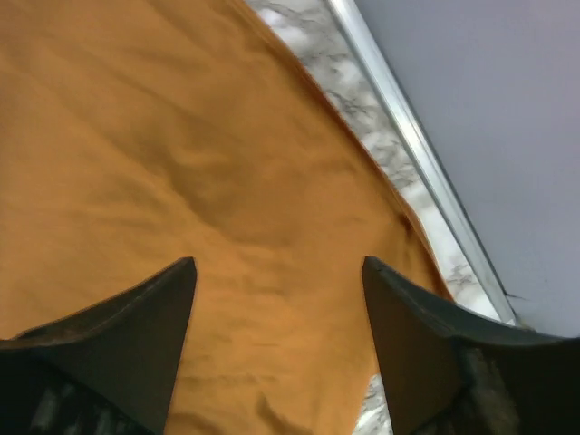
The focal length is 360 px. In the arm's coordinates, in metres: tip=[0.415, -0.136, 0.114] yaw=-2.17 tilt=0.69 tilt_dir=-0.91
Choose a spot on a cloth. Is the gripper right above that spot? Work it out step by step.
Cloth: at (168, 135)
Spot straight below the gripper: (247, 217)
Gap right in the image ~ -0.046 m
Gap up in the image ~ 0.056 m
Image right, in the arm's axes = (cos(yaw), sin(yaw)) = (cos(-2.17), sin(-2.17)) = (-0.564, -0.826)
Image up, in the arm's axes = (-sin(yaw), cos(yaw)) = (0.826, -0.564)
Move = gap right * image right + gap up * image up = -0.046 * (-0.564, -0.826) + 0.056 * (0.826, -0.564) = (0.072, 0.006) m
Goal = tip + move = (0.415, -0.136) + (0.072, 0.006) = (0.487, -0.130) m
Distance to move = sqrt(0.072**2 + 0.006**2) = 0.072 m
Lined up (within 0.02 m)? 0.072 >= 0.02, so no
